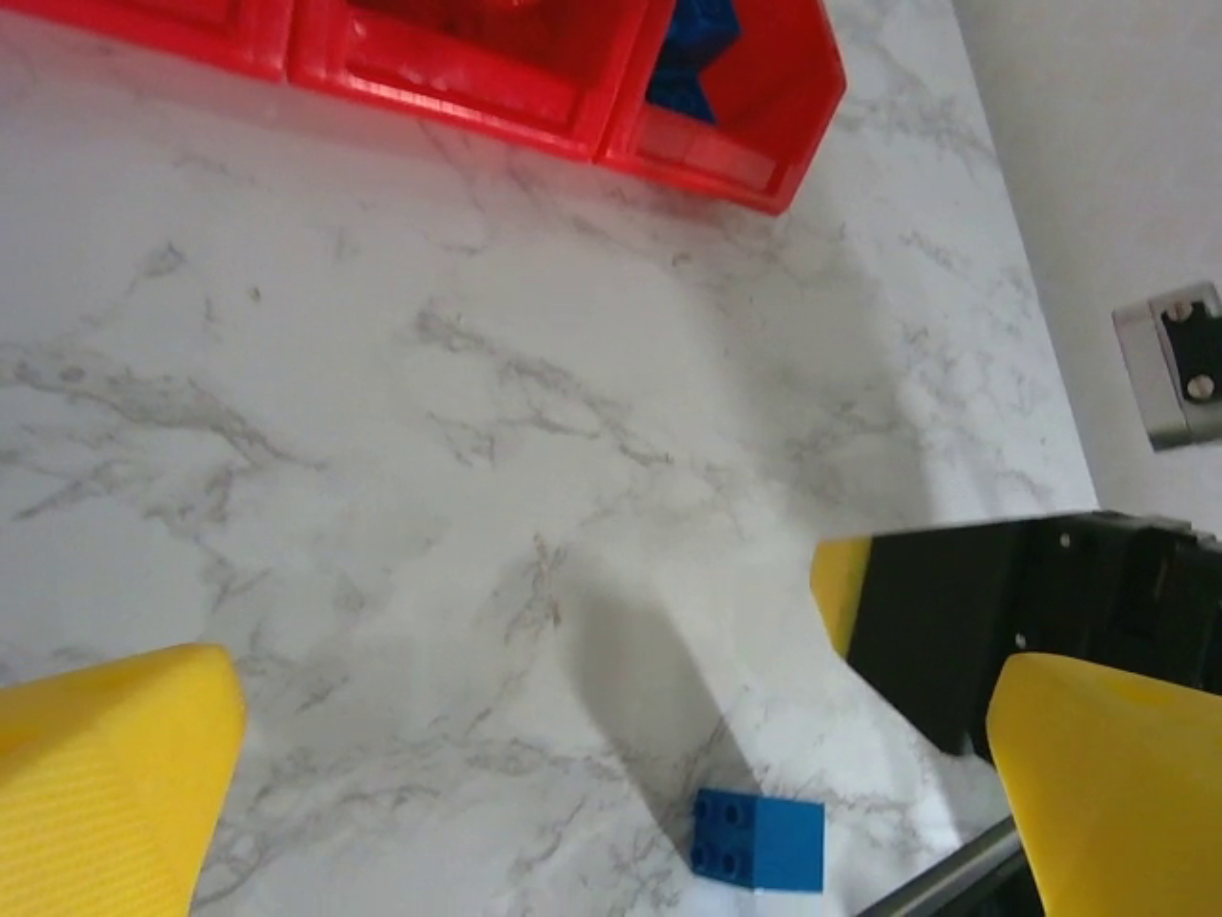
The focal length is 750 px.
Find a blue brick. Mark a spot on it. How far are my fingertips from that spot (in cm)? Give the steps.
Where the fingertips would meet: pixel (616, 688), depth ≈ 9.5 cm
Blue brick: pixel (760, 843), depth ≈ 26.5 cm
Forward = object depth - fingertip depth = 26.5 - 9.5 = 17.0 cm
Right of the fingertips ≈ 5.3 cm
Down from the fingertips ≈ 10.9 cm
Distance = sqrt(forward^2 + right^2 + down^2) = sqrt(17.0^2 + 5.3^2 + 10.9^2) = 20.9 cm
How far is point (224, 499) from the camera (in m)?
0.22
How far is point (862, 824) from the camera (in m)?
0.34
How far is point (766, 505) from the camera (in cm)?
36.0
